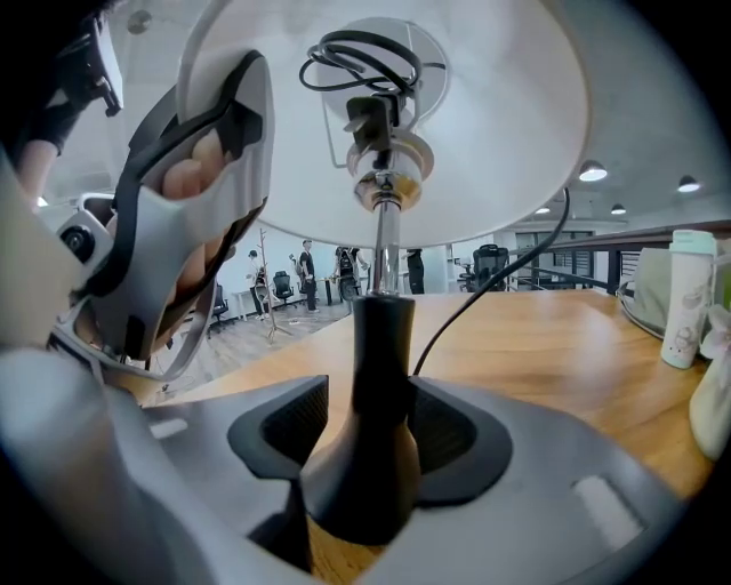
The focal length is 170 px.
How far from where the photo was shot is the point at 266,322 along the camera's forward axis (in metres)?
3.416

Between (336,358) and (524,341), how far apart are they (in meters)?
0.373

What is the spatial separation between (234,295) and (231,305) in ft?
0.898

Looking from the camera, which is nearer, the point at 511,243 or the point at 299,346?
the point at 299,346

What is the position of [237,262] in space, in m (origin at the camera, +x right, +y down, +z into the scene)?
(-3.365, -0.764, 3.851)

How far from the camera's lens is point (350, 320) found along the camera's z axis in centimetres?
54.5

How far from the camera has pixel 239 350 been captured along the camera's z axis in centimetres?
212.5

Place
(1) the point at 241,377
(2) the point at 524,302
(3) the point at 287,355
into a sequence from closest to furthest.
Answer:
(1) the point at 241,377 < (3) the point at 287,355 < (2) the point at 524,302

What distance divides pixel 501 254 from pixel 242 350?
3987mm

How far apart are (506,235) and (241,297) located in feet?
28.033

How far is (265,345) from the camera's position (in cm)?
225.8

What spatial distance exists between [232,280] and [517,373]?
16.825ft

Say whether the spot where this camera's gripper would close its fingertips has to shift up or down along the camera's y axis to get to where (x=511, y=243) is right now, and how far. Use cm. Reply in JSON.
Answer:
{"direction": "up", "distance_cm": 176.6}

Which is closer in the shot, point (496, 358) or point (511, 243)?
point (496, 358)

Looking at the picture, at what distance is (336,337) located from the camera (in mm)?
421

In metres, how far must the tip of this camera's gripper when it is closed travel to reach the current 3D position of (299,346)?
0.318

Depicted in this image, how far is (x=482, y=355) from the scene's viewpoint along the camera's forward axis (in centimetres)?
25.2

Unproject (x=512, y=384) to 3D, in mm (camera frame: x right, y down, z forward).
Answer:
(192, 123, 171)

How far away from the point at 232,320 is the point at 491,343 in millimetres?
5007

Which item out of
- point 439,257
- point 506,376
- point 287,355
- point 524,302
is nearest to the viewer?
point 506,376

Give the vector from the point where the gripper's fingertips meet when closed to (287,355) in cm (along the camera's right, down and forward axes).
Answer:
(-16.3, 8.5, 23.2)

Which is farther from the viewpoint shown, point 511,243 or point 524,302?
point 511,243

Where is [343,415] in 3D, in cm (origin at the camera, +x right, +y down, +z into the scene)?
(-2.8, 15.0, 18.2)

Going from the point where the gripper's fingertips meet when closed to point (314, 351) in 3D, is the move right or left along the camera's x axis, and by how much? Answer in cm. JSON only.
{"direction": "left", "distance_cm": 10.6}

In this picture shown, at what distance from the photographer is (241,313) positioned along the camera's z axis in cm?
383.5

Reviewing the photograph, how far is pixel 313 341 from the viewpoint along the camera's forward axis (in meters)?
0.407

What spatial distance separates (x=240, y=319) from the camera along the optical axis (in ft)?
12.494
